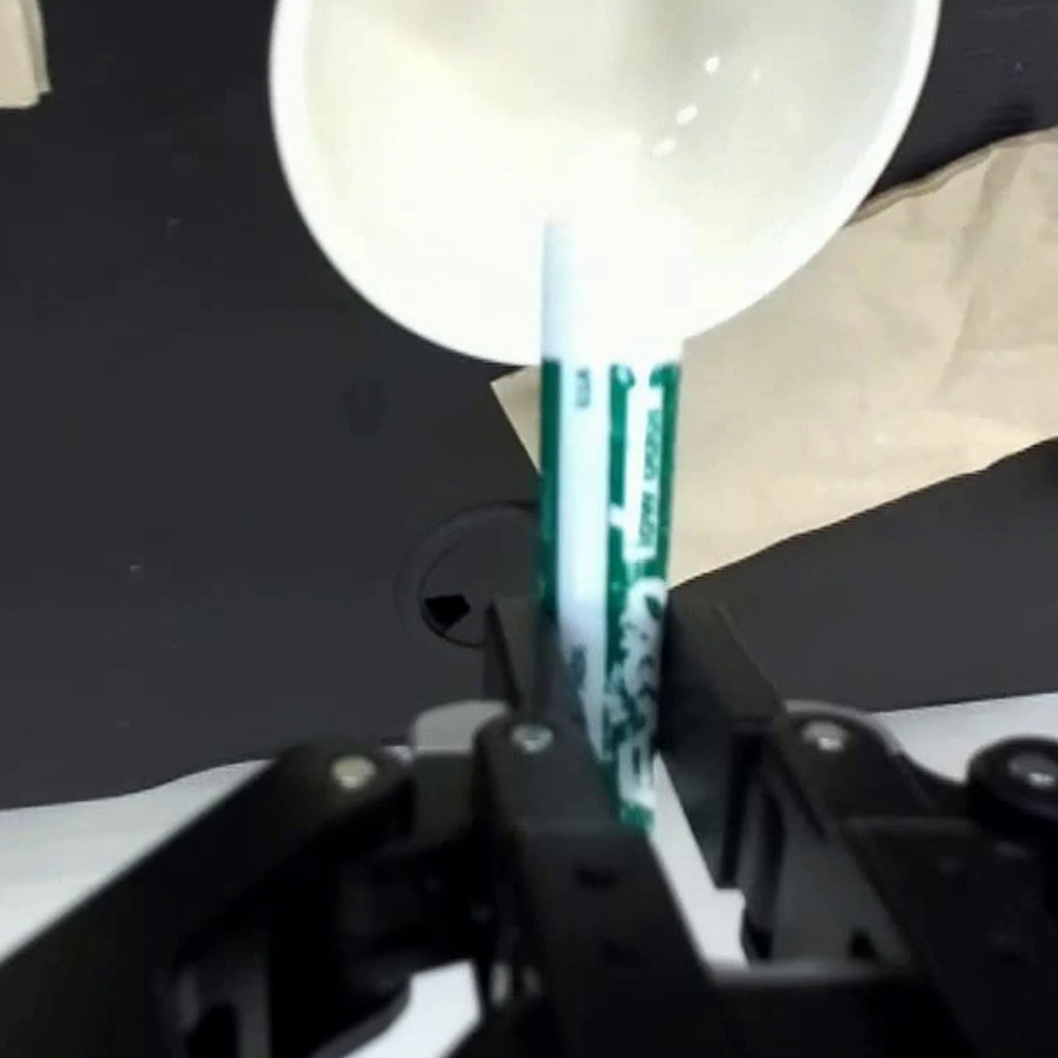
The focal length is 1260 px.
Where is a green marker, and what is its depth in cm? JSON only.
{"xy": [617, 264], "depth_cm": 14.5}
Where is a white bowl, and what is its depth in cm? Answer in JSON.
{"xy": [647, 72], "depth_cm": 28.8}
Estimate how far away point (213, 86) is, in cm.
29.0
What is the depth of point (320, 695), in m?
0.432
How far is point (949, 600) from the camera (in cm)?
44.1
